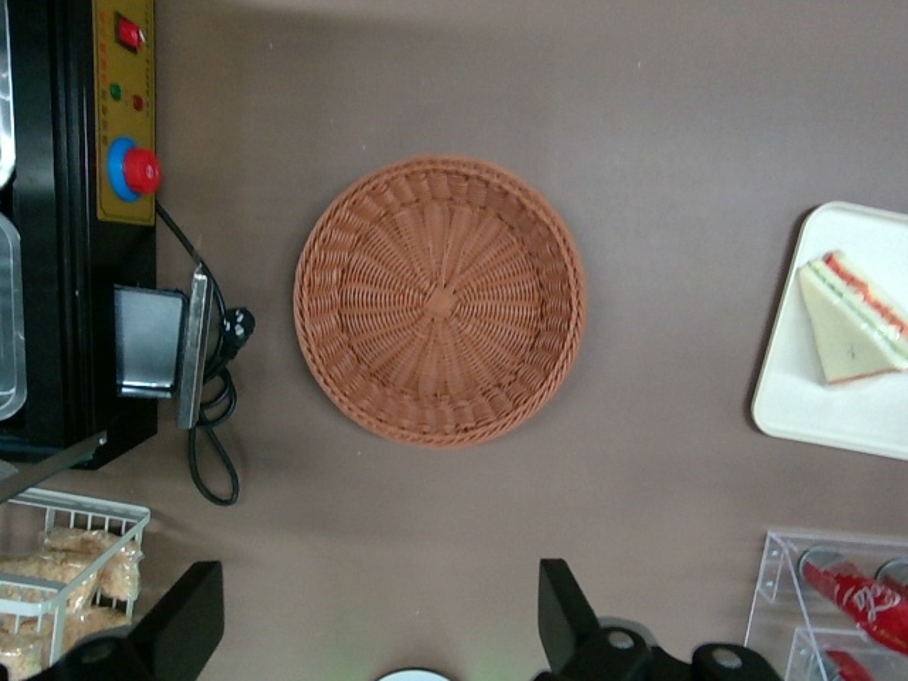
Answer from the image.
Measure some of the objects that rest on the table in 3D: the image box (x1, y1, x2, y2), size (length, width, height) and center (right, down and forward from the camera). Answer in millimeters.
1. round wicker basket: [294, 156, 586, 447], [280, 280, 54], [-13, -38, 573] mm

